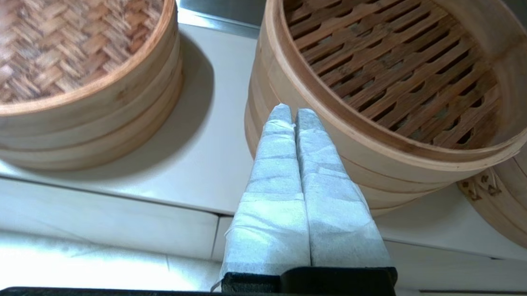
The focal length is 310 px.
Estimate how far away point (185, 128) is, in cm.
42.4
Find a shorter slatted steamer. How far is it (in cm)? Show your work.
Location: (342, 120)
Endpoints: (263, 16), (525, 141)
Size in pixels = sqrt((525 - 263)^2 + (141 - 16)^2) = 290 px
Physical size: about 23.9 cm
Distance from the camera = focal length * physical size / size in pixels = 310 * 23.9 / 290 = 25.5 cm
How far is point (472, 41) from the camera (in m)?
0.346
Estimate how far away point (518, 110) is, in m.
0.282
